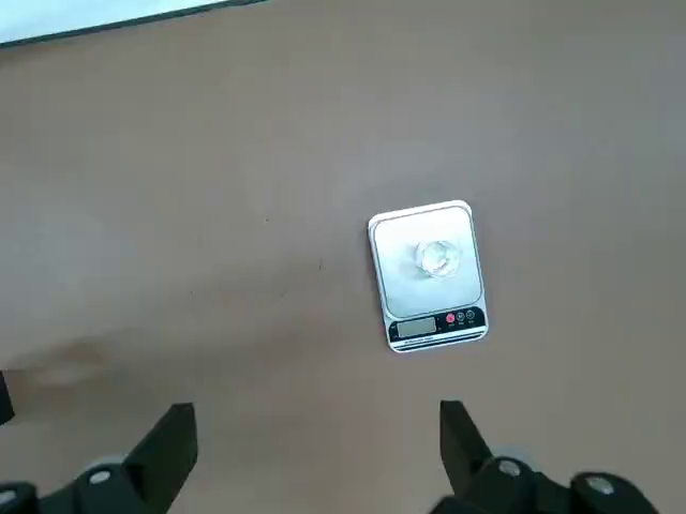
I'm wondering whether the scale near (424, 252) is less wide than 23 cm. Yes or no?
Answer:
Yes.
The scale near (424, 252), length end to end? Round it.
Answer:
0.20 m.
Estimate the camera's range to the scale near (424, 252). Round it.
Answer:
0.57 m.
